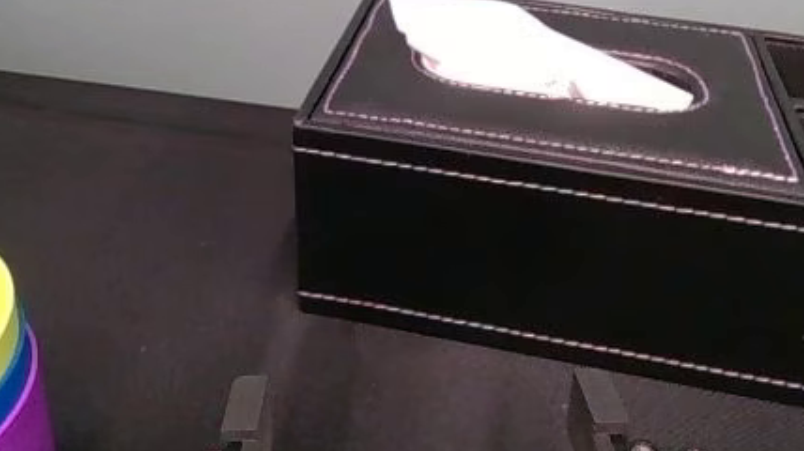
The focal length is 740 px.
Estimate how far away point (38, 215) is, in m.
0.355
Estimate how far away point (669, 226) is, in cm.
24.3
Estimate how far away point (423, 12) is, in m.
0.287
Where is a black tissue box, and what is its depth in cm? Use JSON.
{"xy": [761, 241], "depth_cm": 23.8}
